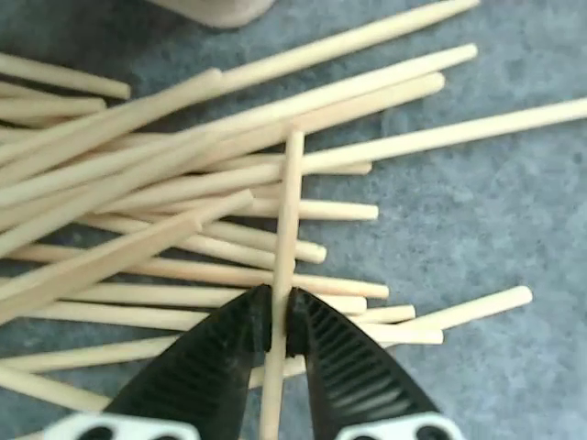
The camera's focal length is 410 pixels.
When point <337, 422> and the single chopstick @ <290, 201> are compared by distance to the camera, the closer is point <337, 422>.
In this image, the depth of point <499, 401> is roughly 131 mm.
The distance between the lens and point <236, 210> is 118 mm.
Point <403, 239> appears at a camera distance of 128 mm.
The photo places point <359, 142> at a depth of 125 mm.
Point <455, 267> lies at roughly 128 mm from the camera.
